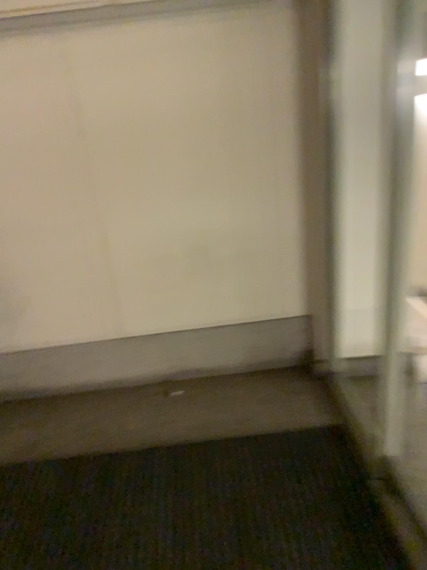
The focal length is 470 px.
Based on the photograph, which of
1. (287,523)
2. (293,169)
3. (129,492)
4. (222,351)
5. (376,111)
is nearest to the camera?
(287,523)

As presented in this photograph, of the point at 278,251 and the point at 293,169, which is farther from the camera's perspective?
the point at 278,251

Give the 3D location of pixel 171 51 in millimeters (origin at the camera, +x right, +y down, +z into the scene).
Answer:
(-167, -922, 1898)

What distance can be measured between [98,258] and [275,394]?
1079mm

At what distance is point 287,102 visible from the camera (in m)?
2.00

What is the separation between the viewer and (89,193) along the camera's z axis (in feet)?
6.91

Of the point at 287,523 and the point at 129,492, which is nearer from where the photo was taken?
the point at 287,523

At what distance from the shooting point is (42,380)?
2.47 meters

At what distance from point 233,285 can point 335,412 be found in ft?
2.46

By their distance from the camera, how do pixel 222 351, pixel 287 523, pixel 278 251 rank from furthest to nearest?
pixel 222 351
pixel 278 251
pixel 287 523

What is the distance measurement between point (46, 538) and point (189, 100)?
69.5 inches

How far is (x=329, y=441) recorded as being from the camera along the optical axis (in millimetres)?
1958

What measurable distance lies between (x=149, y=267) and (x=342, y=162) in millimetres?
1000

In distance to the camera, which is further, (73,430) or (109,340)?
(109,340)

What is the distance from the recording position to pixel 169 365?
2.45 metres

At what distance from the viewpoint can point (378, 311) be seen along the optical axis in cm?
225

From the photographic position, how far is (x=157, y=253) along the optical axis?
2.23 metres

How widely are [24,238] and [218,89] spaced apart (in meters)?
1.10

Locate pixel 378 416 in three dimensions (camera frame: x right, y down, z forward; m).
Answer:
(0.70, 0.58, 1.97)

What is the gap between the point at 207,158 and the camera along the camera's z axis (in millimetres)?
2066

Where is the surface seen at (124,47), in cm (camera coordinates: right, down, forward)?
(-35, -93, 189)

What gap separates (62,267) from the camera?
87.8 inches

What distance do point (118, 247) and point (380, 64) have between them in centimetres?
136
